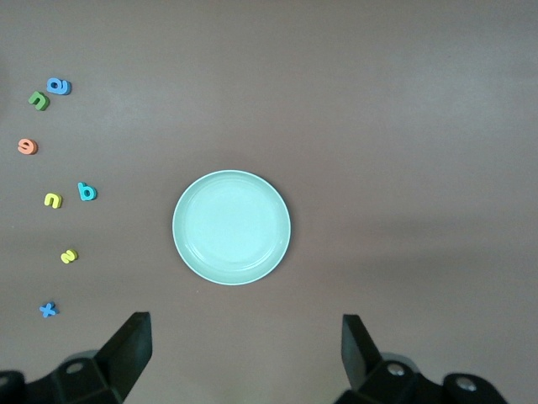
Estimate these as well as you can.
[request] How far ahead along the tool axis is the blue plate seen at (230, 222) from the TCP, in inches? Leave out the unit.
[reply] 15.8
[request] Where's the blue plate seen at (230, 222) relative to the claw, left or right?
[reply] left
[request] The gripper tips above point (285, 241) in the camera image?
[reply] no
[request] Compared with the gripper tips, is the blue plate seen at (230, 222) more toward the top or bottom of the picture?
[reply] top
